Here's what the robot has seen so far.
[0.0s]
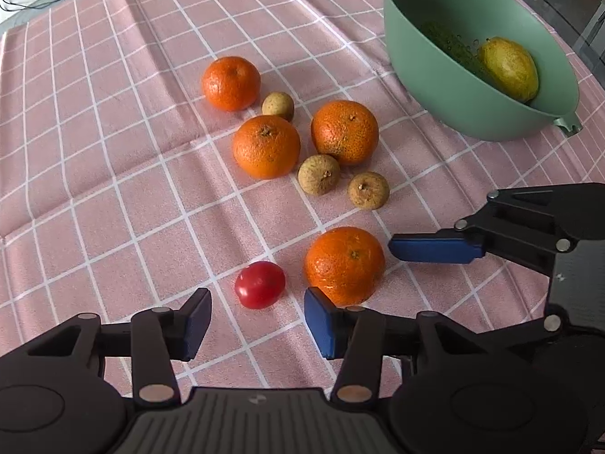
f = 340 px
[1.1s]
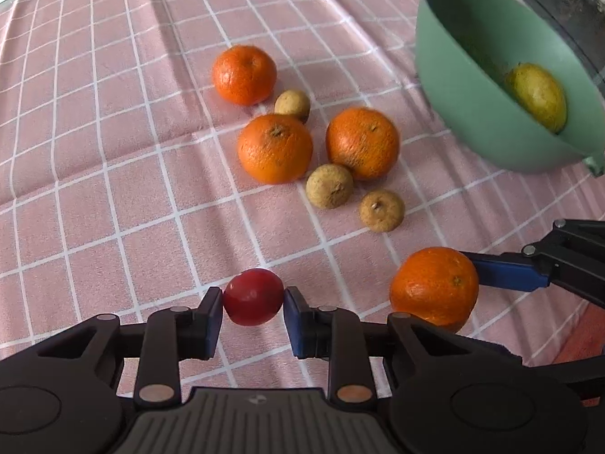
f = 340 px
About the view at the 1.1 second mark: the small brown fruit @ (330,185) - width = 0.03 m.
